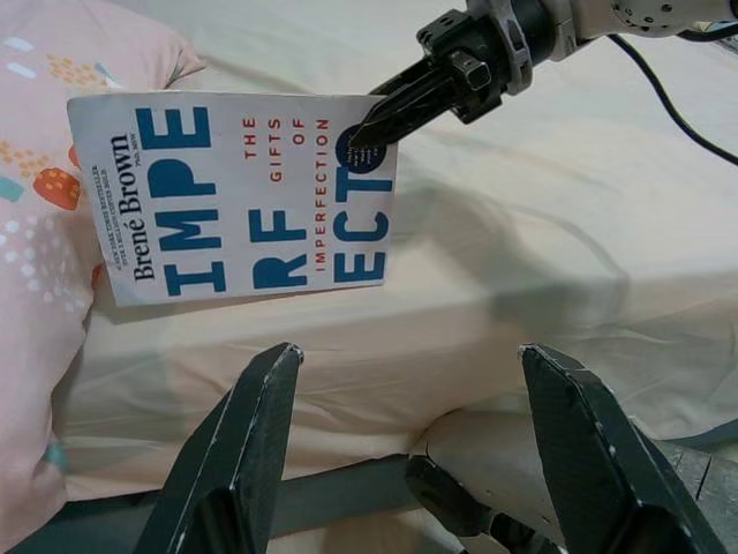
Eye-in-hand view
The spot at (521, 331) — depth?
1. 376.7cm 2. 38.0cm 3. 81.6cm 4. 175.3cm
2
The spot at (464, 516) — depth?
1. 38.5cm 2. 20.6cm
1
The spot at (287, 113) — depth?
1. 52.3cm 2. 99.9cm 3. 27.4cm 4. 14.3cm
3
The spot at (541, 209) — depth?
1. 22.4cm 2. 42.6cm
2
